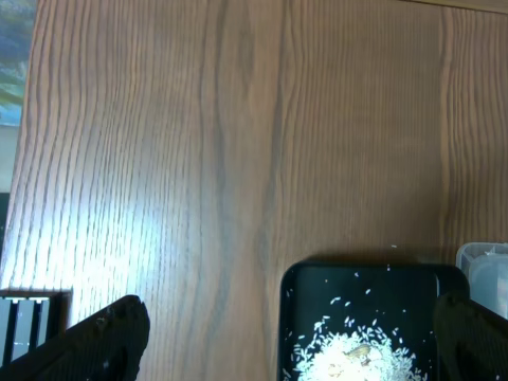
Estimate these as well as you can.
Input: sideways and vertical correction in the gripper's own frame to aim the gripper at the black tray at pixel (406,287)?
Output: Go 129 millimetres right and 184 millimetres down.
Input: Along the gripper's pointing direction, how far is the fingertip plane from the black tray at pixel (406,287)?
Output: 217 millimetres in the pointing direction.
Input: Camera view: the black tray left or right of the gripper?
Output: It's right for the black tray.
